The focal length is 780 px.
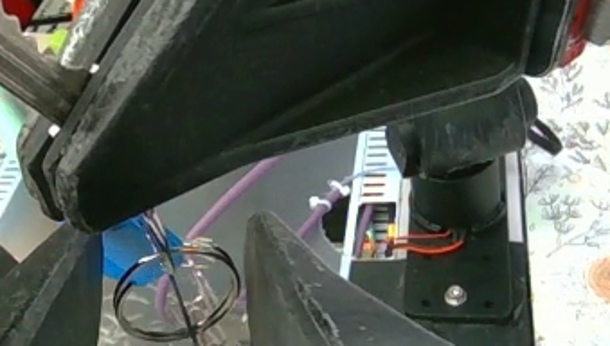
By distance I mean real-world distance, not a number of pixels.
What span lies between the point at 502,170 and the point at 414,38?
0.505 meters

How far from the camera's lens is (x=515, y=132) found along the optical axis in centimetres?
51.5

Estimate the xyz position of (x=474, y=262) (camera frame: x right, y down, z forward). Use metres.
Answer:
(0.116, 0.062, 0.579)

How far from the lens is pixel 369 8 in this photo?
0.407 feet

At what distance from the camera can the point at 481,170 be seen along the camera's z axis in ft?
1.833

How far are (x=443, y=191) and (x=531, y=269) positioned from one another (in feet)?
0.263

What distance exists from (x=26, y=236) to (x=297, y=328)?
660 millimetres

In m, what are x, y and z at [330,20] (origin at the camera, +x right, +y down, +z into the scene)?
(0.003, -0.023, 0.119)

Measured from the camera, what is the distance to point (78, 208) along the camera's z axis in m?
0.104

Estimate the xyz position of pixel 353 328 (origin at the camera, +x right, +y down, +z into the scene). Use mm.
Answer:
(5, 17, 90)

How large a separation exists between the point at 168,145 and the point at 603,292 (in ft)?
1.642

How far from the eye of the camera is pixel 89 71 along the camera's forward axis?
0.105m

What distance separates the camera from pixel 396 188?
653 mm

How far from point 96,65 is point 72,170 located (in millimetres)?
15

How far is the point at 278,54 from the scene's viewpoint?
0.115 metres

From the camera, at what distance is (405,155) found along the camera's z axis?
531 millimetres

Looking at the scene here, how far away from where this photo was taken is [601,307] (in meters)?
0.547
